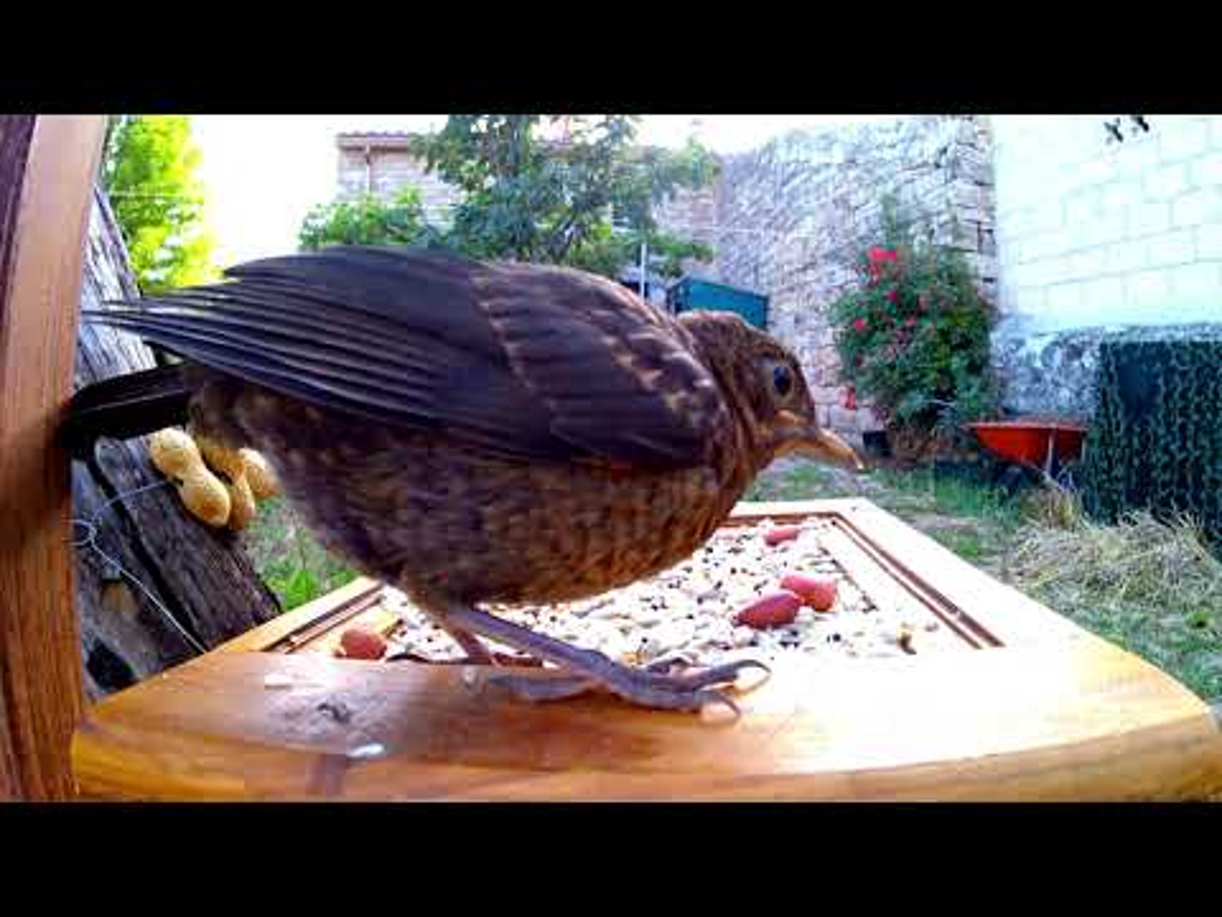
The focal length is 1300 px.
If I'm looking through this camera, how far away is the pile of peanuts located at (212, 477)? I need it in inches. Maybe 17.4 inches.
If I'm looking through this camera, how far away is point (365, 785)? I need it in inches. Maybe 10.8 inches.
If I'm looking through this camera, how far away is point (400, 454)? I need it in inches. Maybe 12.1 inches.
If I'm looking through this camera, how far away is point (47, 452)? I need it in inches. Maybe 12.1 inches.
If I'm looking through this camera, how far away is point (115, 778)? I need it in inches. Maybe 11.3 inches.
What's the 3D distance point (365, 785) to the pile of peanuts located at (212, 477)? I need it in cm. 19.8 centimetres or so.
